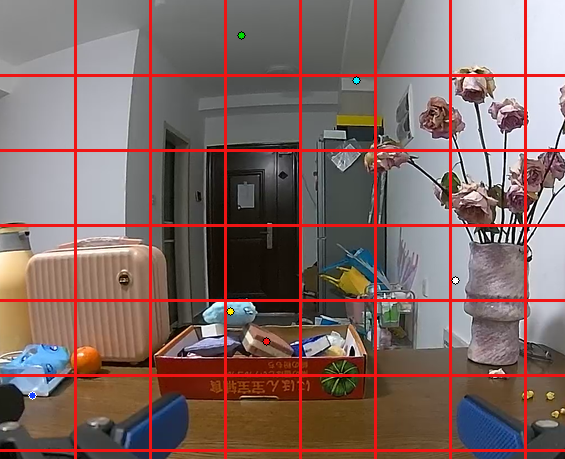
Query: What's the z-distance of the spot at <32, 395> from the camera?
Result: 588 millimetres
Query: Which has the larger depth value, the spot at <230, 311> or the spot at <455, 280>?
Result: The spot at <455, 280>
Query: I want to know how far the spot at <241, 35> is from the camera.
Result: 3359 millimetres
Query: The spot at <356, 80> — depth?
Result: 4030 millimetres
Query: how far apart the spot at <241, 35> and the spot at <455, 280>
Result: 2811 millimetres
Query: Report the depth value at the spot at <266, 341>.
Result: 623 millimetres
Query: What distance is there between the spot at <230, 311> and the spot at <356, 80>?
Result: 3848 millimetres
